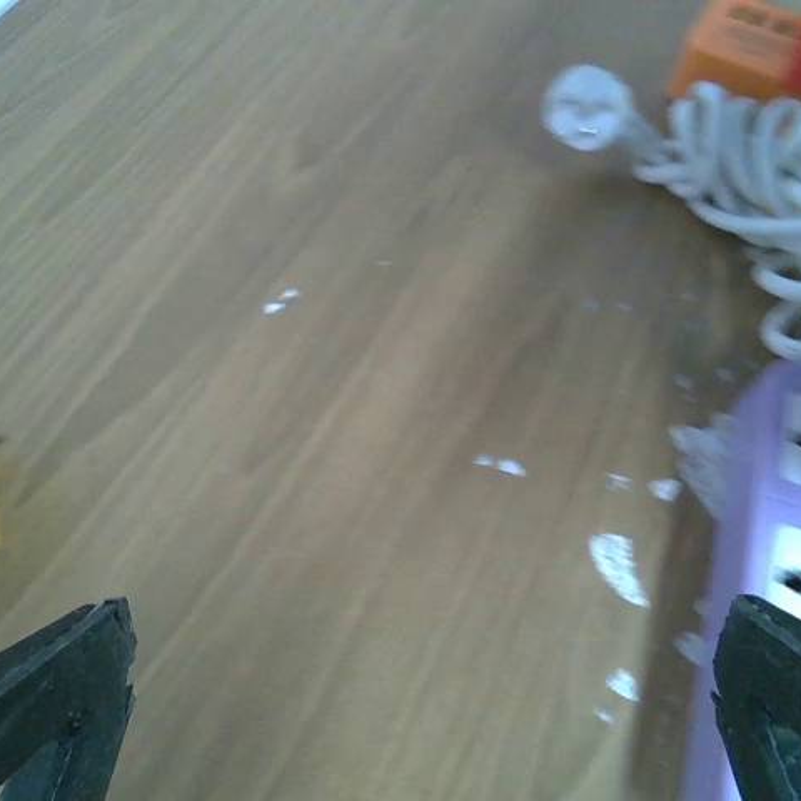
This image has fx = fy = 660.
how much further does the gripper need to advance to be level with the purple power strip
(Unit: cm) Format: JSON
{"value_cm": 10.5}
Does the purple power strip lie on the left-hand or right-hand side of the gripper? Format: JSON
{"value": "right"}
